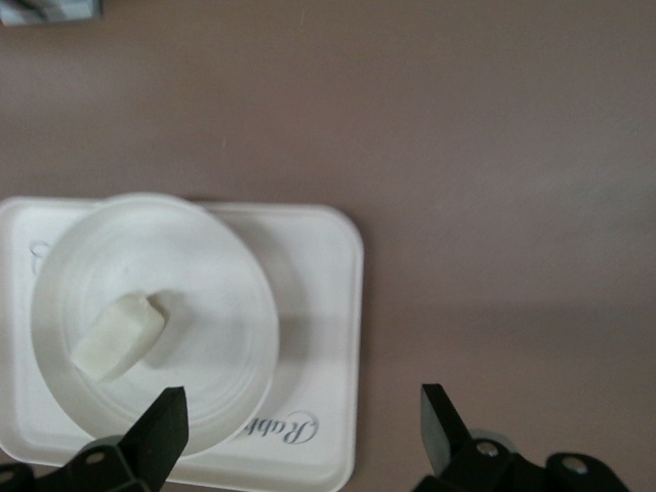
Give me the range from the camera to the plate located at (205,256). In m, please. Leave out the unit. 0.305
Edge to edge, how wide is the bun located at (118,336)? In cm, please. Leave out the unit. 4.1
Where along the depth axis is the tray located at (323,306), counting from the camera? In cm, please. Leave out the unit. 29.6
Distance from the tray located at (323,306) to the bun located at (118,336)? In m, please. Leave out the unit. 0.146
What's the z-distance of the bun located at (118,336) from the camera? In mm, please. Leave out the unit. 275
